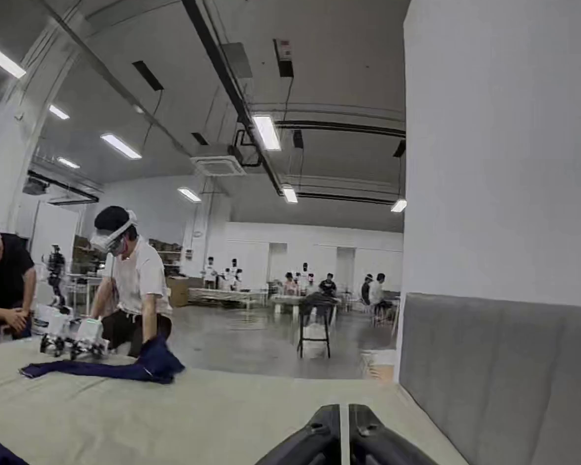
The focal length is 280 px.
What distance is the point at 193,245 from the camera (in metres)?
9.408

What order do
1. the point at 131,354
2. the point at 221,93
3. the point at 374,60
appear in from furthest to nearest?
1. the point at 221,93
2. the point at 374,60
3. the point at 131,354

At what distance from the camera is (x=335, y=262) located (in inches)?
336.34

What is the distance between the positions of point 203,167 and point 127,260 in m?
5.270

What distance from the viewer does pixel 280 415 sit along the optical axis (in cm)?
68.9

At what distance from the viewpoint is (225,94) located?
21.613 feet

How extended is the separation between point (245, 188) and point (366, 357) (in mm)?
7535

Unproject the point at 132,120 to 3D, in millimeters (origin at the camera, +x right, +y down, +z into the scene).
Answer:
(-4811, -3477, 7389)

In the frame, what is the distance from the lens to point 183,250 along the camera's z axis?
370.26 inches

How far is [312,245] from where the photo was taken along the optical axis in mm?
8718

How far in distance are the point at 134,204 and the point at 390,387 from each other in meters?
11.343

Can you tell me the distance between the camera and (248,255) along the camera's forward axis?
881.8cm

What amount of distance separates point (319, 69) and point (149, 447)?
651.1 centimetres

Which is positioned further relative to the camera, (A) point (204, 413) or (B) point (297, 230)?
(B) point (297, 230)

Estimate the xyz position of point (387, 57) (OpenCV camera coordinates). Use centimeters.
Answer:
(172.4, -363.3, 482.8)

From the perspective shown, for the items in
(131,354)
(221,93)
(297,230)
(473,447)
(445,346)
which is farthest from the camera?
(297,230)

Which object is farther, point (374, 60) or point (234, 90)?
point (374, 60)

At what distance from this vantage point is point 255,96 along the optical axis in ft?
21.570

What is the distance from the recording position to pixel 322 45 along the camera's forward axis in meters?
4.863

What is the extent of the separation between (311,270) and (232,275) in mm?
2498

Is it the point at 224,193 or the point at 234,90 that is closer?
the point at 234,90

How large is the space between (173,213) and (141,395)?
989.9 centimetres

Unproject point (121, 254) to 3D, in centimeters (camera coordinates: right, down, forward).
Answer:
(-93.5, 7.6, 139.2)
